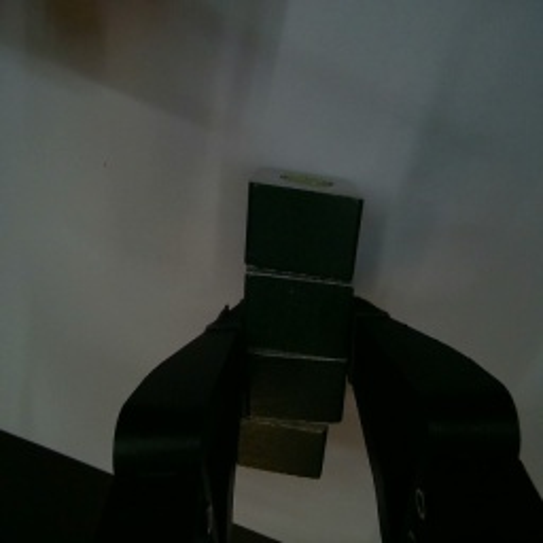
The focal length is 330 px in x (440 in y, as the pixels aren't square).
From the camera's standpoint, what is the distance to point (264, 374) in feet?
0.379

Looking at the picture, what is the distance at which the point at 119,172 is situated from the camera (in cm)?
16.2

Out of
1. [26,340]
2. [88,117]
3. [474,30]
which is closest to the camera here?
[474,30]

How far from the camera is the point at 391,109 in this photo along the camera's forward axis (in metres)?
0.136

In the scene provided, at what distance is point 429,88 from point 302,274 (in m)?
0.079

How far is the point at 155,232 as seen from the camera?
0.169 metres

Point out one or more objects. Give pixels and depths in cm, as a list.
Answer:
- dark green sushi roll (304,266): 11.0 cm

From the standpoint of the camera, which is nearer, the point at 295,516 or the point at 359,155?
the point at 359,155

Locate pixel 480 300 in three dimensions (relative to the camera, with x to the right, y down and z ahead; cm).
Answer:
(9.7, 1.0, 15.5)

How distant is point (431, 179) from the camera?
0.142 meters

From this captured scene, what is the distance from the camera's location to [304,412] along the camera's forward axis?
0.119 m

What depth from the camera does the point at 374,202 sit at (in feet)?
0.489

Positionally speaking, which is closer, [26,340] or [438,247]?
[438,247]

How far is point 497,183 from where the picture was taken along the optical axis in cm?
13.8

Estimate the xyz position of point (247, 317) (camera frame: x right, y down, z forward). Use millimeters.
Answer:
(-9, 11, 114)

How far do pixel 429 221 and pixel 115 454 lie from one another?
138 millimetres

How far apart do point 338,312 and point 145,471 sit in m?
0.070

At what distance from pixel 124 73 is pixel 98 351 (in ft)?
0.394
